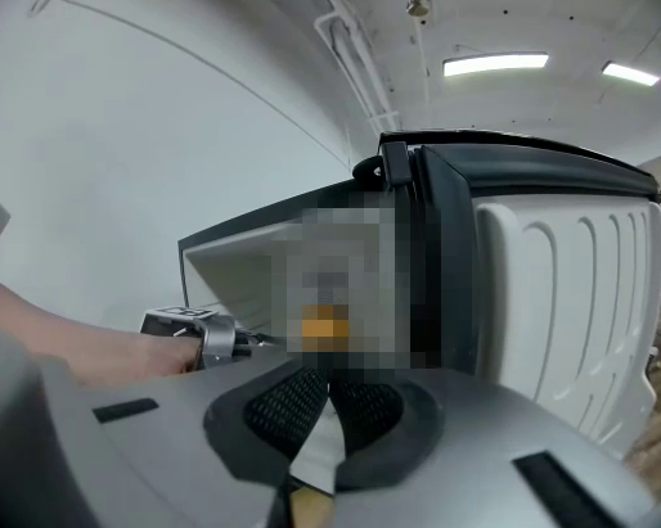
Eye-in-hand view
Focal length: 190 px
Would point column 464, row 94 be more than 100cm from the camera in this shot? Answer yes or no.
Yes

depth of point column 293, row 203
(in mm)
169

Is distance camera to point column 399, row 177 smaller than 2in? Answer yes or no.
No

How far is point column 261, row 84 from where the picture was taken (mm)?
829

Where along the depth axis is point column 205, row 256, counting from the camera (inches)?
12.2

